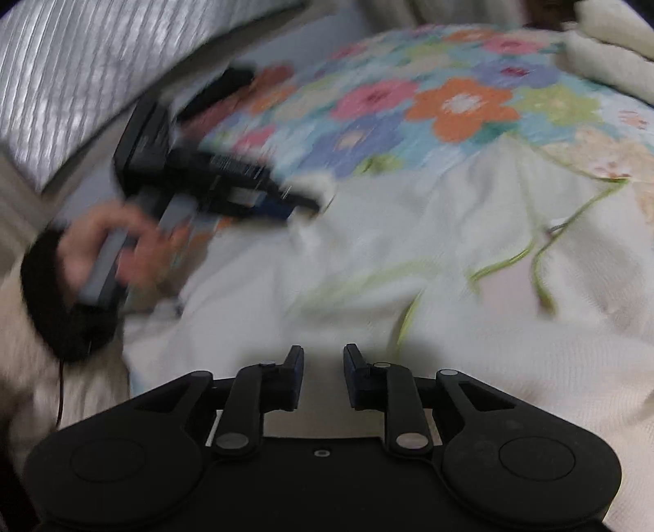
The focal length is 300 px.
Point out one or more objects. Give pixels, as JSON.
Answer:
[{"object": "grey striped pillow", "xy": [82, 82]}]

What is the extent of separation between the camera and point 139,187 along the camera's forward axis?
20.4cm

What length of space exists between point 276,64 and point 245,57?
0.517ft

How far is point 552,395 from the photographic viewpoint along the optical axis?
112 millimetres

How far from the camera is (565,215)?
0.161 m

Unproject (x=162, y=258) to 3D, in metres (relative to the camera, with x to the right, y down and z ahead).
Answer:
(-0.125, -0.021, 0.214)

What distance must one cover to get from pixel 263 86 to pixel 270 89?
0.050m

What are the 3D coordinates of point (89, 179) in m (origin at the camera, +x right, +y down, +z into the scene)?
(-1.041, -0.472, 0.999)

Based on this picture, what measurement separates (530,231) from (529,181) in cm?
5.6

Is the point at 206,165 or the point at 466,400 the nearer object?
the point at 466,400

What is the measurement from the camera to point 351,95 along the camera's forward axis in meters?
0.473

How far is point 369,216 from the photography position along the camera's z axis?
9.97 inches

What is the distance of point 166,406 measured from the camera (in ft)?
0.244

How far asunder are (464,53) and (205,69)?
1.022m

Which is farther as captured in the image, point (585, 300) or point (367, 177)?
point (367, 177)

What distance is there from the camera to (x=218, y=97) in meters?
0.869

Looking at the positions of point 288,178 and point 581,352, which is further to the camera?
point 288,178

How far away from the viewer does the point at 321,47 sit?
1.172 m
